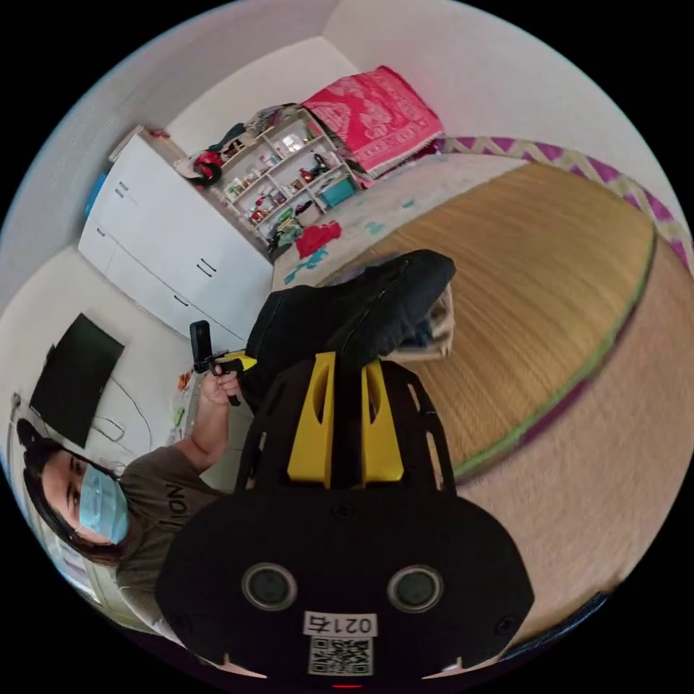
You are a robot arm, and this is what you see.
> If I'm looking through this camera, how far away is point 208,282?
1.69 m
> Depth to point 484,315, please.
0.42 m
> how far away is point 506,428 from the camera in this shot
0.29 m
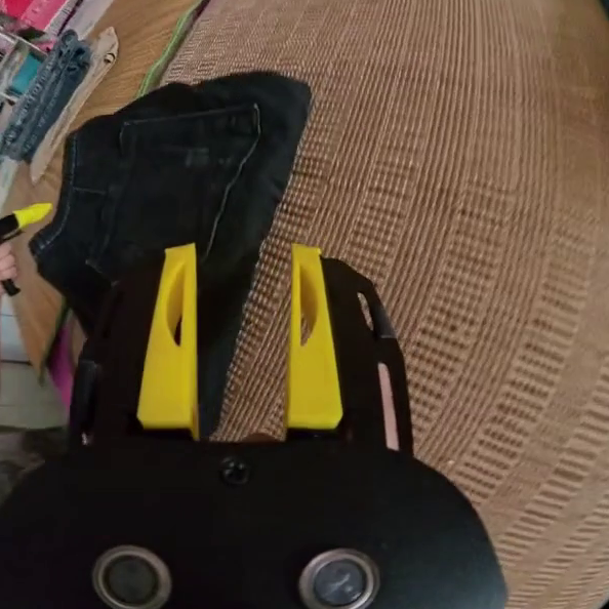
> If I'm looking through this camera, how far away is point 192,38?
0.30 m
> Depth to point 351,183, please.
0.19 m
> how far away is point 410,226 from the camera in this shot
0.17 m
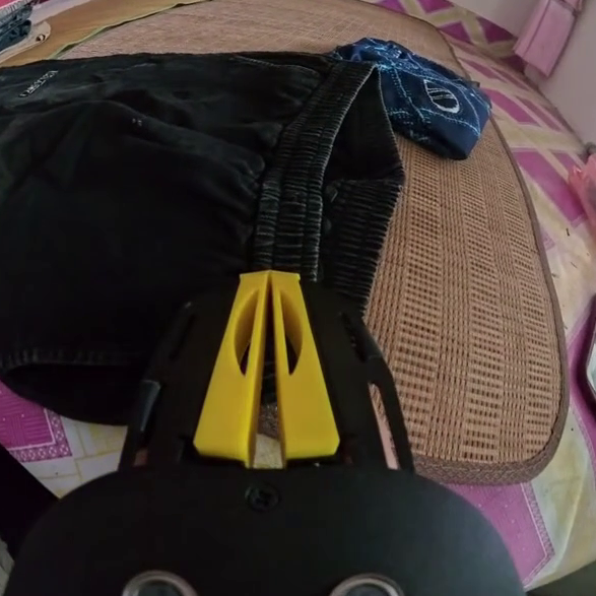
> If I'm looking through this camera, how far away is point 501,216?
0.31 m
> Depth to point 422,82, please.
0.35 m
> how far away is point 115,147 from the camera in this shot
0.20 m
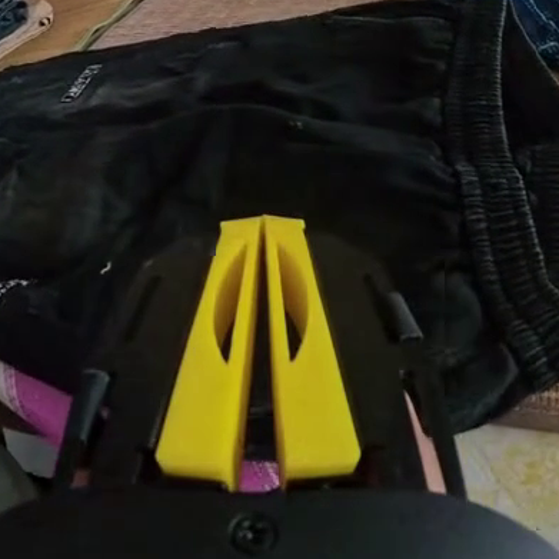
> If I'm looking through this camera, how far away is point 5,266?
0.36 m
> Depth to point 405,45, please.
0.38 m
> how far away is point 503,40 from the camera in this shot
0.35 m
